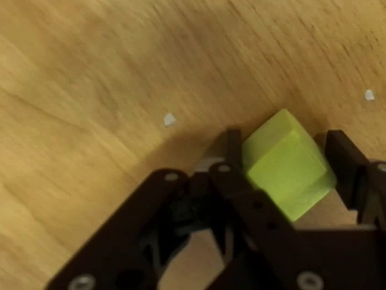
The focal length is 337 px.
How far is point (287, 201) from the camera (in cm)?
14.7
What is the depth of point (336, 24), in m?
0.160
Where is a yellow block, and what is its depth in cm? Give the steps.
Pixel: (290, 170)
Edges: (256, 130), (317, 202)
Apparent span = √((317 - 256)² + (202 - 130)²) = 94 px
Real span ≈ 4.3 cm
Distance = focal length · real span / apparent span = 337 · 4.3 / 94 = 15.4 cm
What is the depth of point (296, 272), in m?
0.071
